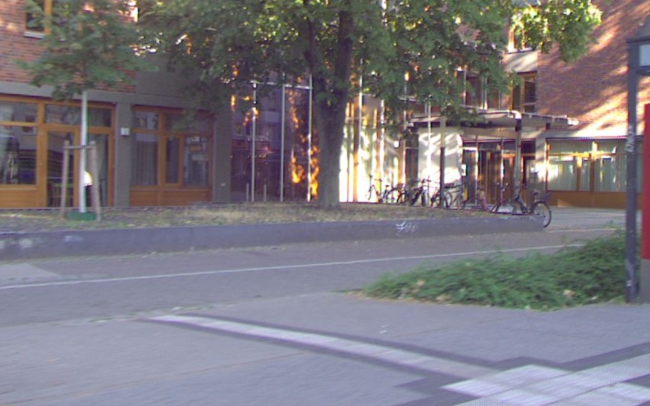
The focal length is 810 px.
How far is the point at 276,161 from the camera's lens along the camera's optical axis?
1206 inches

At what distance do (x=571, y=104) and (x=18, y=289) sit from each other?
104ft

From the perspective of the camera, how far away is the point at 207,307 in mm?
8139

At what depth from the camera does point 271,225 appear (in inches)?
593

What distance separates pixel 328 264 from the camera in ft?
40.3

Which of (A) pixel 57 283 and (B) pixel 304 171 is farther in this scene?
(B) pixel 304 171

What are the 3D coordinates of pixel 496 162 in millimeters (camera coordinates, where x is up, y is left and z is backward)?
(1773, -7800, -37378)

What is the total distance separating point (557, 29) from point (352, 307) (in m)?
14.9

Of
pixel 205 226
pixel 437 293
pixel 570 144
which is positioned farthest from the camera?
pixel 570 144

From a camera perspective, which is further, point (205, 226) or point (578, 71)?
point (578, 71)

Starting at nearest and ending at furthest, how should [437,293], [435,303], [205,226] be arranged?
[435,303] < [437,293] < [205,226]

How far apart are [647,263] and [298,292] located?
3765mm

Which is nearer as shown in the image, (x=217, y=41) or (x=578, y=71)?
(x=217, y=41)

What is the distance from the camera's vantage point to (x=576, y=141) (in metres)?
37.4

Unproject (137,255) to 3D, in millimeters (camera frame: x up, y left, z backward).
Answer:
(-782, 2901, -12494)

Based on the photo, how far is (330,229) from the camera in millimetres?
16104

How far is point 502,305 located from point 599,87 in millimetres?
30561

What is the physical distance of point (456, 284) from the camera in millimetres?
8725

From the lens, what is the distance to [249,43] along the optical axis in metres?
20.5

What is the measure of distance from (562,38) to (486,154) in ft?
54.5

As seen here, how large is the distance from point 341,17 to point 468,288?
14.3m

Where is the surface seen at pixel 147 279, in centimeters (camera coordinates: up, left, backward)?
(-92, 223, -1018)

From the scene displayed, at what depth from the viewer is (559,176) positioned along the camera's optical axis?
39952 millimetres
